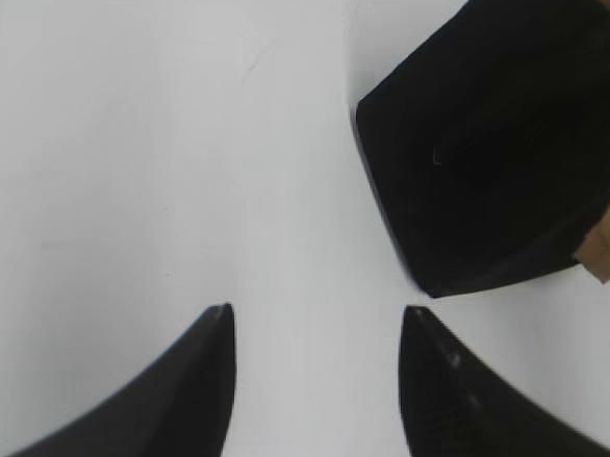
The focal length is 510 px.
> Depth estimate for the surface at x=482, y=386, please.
Its depth is about 85 millimetres.
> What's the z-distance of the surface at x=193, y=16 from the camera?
Roughly 370 millimetres.
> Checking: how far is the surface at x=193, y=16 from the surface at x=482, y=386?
Around 355 millimetres.
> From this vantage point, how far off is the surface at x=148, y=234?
I'd estimate 314 millimetres.
